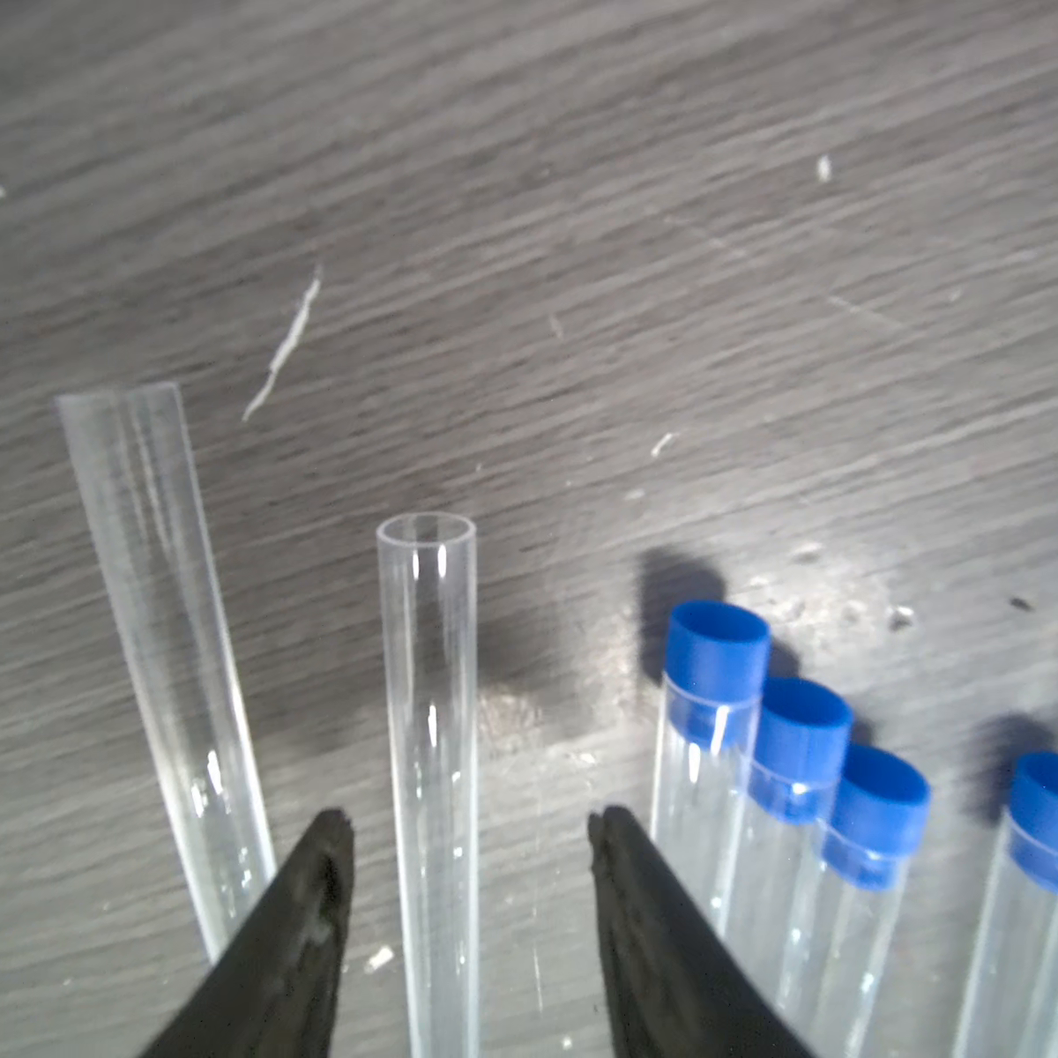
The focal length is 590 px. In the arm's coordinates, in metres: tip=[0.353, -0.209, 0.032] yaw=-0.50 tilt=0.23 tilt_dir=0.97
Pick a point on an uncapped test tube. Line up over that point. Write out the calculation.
Uncapped test tube: at (431, 686)
Where the gripper would land: (452, 781)
Error right in the picture ≈ -0.003 m
Error up in the picture ≈ 0.019 m
Picture right, in the arm's axes = (cos(yaw), sin(yaw)) = (cos(-0.50), sin(-0.50)) = (0.878, -0.479)
Picture up, in the arm's axes = (-sin(yaw), cos(yaw)) = (0.479, 0.878)
Move = error right × picture right + error up × picture up = -0.003 × (0.878, -0.479) + 0.019 × (0.479, 0.878) = (0.006, 0.018) m
Goal = tip + move = (0.353, -0.209) + (0.006, 0.018) = (0.359, -0.191) m
Distance to move = √(0.006² + 0.018²) = 0.019 m
Lined up before moving (within 0.02 m)? 0.019 < 0.02, so yes
